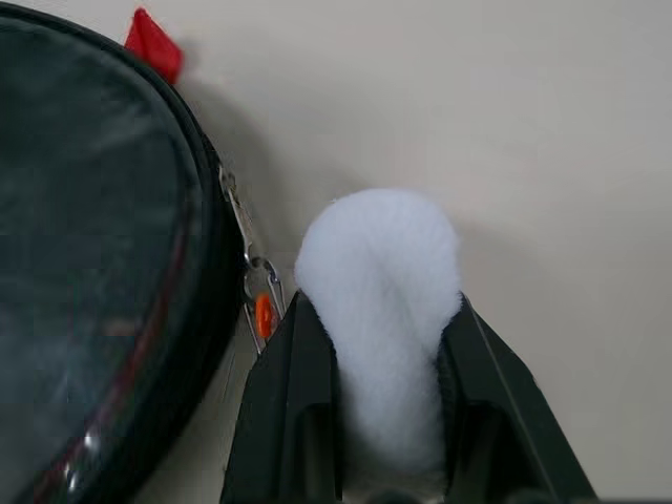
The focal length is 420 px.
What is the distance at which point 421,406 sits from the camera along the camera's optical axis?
0.064 meters

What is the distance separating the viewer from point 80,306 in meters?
0.111

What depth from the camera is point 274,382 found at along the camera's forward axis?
0.202 ft

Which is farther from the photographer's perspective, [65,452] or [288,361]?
[65,452]

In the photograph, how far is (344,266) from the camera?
0.070m

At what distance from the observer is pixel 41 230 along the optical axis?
4.73 inches

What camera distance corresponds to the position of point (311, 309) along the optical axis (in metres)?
0.074

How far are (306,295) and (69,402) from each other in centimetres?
7.0

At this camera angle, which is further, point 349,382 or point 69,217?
point 69,217

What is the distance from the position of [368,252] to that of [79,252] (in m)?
0.090

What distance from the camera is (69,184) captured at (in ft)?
0.412

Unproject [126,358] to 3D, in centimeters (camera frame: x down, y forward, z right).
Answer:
(2.7, 10.4, -5.1)

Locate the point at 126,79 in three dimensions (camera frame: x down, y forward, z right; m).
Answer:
(-0.059, 0.139, -0.068)

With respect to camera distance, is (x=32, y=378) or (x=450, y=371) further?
(x=32, y=378)

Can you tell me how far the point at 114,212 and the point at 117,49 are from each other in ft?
0.217

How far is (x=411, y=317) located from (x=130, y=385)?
0.075 m

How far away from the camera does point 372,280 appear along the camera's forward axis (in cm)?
6.7

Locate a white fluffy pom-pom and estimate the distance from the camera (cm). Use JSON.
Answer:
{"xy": [379, 285], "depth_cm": 6.7}
